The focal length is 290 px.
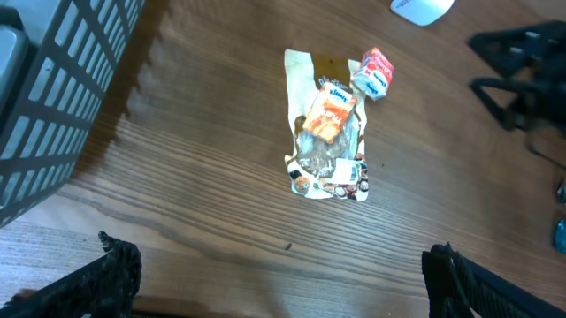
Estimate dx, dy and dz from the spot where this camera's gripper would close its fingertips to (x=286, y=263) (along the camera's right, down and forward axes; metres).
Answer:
(0.004, 0.127, 0.347)

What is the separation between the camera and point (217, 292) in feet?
1.340

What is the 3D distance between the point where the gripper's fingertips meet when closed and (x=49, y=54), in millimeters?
178

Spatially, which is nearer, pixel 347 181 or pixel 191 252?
pixel 191 252

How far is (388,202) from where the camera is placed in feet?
1.659

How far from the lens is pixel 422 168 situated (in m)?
0.530

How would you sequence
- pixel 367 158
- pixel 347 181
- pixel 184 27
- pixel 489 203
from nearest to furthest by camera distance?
pixel 184 27
pixel 347 181
pixel 367 158
pixel 489 203

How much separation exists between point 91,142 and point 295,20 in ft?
1.100

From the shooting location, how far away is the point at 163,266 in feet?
1.263

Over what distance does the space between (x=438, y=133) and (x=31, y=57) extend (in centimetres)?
57.9

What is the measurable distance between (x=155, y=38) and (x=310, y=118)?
0.234 metres

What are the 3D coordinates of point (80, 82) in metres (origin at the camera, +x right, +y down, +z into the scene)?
(-0.166, -0.063, 0.232)

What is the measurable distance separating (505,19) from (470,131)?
0.845ft

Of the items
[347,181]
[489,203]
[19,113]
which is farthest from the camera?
[489,203]

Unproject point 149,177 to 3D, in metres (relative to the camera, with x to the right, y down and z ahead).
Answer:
(-0.178, 0.024, 0.378)

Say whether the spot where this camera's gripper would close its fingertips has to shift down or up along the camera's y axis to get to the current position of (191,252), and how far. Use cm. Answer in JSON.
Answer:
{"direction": "down", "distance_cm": 9.5}

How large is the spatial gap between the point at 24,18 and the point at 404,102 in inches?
20.06

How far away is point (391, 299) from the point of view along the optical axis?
1.671 feet

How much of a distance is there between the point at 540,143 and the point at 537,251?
245mm

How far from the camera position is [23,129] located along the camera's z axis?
17.3cm

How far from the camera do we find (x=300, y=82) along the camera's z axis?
0.428 meters

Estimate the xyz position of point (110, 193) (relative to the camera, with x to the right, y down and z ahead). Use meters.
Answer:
(-0.222, 0.044, 0.363)

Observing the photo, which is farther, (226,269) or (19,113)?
(226,269)

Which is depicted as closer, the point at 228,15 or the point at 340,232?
the point at 228,15

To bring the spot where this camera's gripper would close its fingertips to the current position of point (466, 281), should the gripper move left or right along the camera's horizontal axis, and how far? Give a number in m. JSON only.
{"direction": "right", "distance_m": 0.048}

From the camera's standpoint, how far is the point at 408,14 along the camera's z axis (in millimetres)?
499

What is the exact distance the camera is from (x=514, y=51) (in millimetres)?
312
